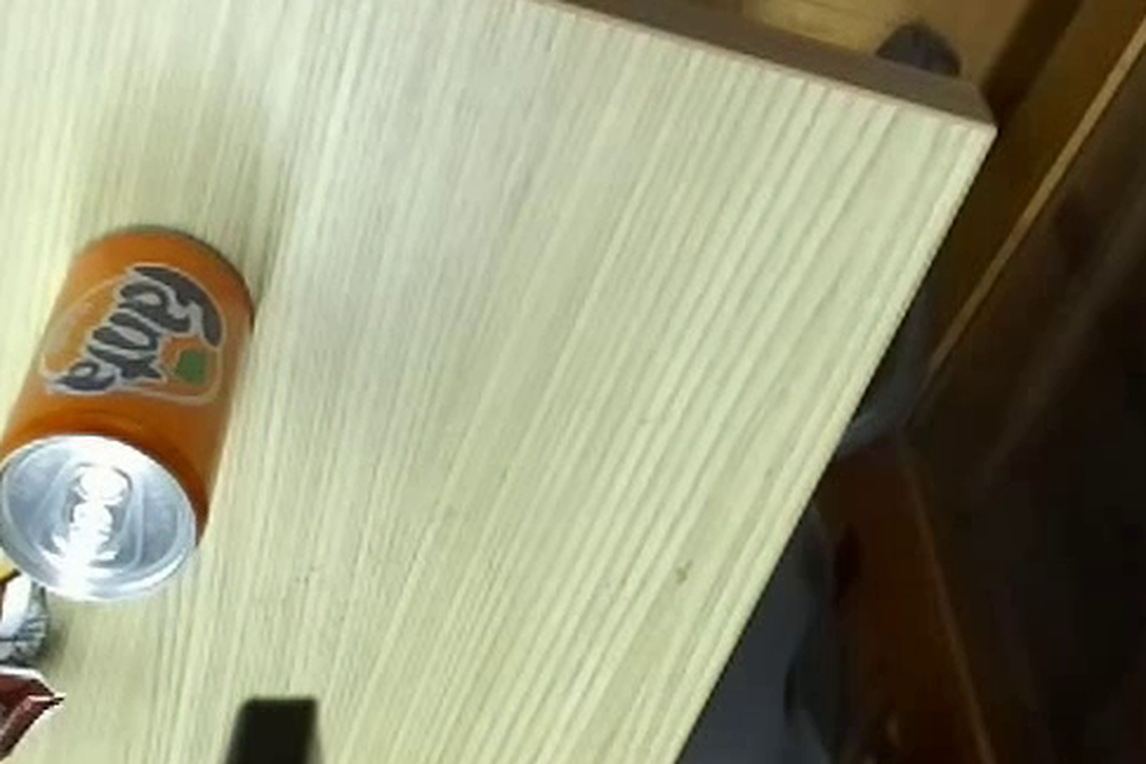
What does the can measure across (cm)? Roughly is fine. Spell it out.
five centimetres

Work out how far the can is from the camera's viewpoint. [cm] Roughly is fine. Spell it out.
forty-three centimetres

